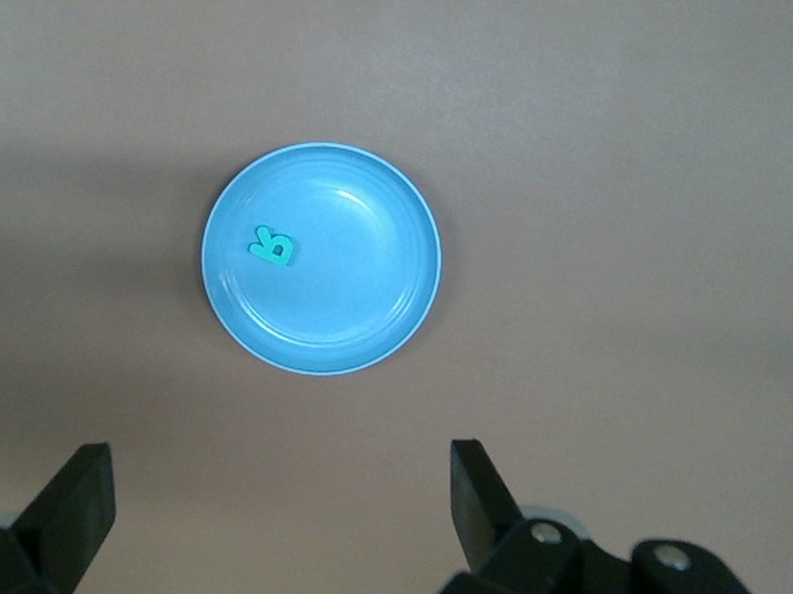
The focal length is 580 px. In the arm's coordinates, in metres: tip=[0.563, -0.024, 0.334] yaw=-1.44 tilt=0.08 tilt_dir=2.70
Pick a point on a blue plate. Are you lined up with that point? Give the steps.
Blue plate: pixel (322, 238)
Spot straight below the gripper: (320, 239)
Offset right in the picture ≈ 0.002 m
Offset up in the picture ≈ 0.002 m
Picture right, in the arm's axes = (cos(yaw), sin(yaw)) = (cos(-1.44), sin(-1.44)) = (0.130, -0.991)
Picture up, in the arm's axes = (-sin(yaw), cos(yaw)) = (0.991, 0.130)
Move = offset right × picture right + offset up × picture up = 0.002 × (0.130, -0.991) + 0.002 × (0.991, 0.130) = (0.002, -0.002) m
Target = tip + move = (0.563, -0.024) + (0.002, -0.002) = (0.565, -0.026) m
Length of the move = √(0.002² + (-0.002)²) = 0.003 m
Lined up (within 0.02 m)? 0.003 < 0.02, so yes
